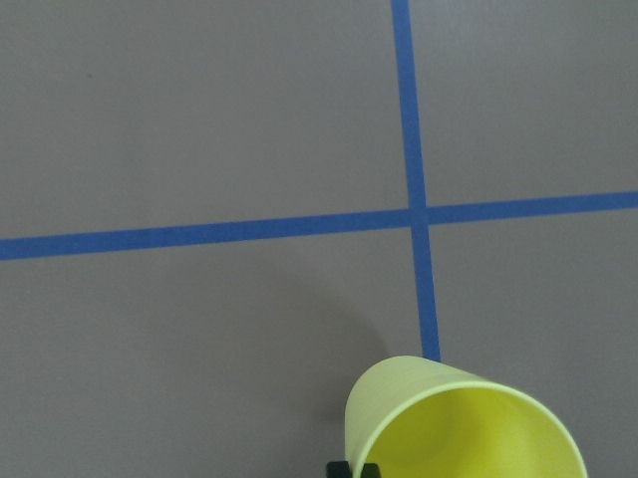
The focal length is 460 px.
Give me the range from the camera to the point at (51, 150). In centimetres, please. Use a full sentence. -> Relative to the camera, the point at (51, 150) sits at a depth of 22.2 cm.
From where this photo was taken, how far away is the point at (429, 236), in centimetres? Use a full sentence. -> Measured from the camera, the point at (429, 236) is 25.3 cm away.
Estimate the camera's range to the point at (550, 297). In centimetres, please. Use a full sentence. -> The point at (550, 297) sits 26.5 cm from the camera.
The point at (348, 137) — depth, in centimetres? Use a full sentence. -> The range from the camera to the point at (348, 137) is 24.7 cm.
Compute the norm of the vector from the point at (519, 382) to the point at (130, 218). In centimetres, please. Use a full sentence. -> Measured point to point, the point at (519, 382) and the point at (130, 218) are 22.8 cm apart.
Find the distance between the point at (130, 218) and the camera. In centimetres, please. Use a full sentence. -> By my estimate, the point at (130, 218) is 22.8 cm from the camera.
